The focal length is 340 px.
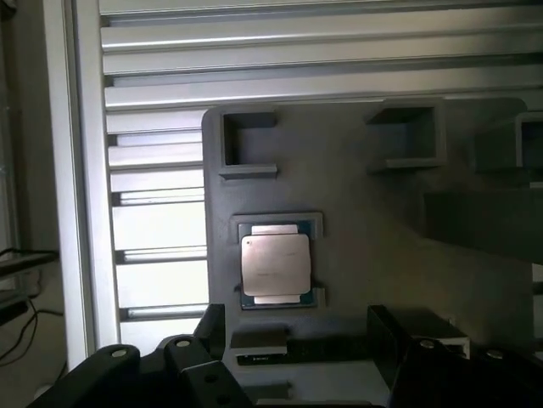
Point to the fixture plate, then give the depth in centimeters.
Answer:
(356, 230), 21.6 centimeters

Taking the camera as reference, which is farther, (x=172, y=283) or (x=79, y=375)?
(x=172, y=283)

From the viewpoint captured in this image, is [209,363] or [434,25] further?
[434,25]

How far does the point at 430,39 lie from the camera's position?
0.724 feet

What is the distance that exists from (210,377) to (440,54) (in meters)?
0.238

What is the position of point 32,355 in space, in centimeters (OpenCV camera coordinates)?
(-76.1, 47.1, 105.3)

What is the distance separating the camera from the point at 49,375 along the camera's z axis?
1053 millimetres

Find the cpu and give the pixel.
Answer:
[273, 266]

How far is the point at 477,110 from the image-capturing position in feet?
0.707

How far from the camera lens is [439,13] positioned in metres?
0.220

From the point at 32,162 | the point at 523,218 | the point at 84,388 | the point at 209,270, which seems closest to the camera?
the point at 84,388

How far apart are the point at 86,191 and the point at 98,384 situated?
178 mm

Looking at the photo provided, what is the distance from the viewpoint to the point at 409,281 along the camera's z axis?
0.217m

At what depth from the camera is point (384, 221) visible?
21.6cm

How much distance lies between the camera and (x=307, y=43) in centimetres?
22.0

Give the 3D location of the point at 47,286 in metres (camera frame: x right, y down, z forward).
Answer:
(-0.709, 0.248, 1.049)

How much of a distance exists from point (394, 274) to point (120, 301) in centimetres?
18.3

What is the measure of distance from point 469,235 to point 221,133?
13.7cm

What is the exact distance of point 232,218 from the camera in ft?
0.680
